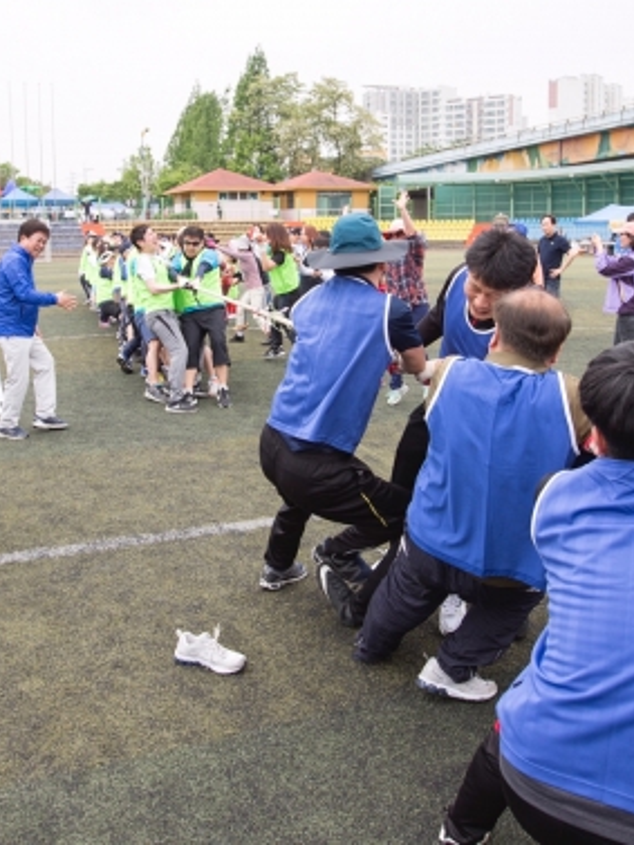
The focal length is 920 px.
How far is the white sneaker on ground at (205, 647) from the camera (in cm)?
408.6
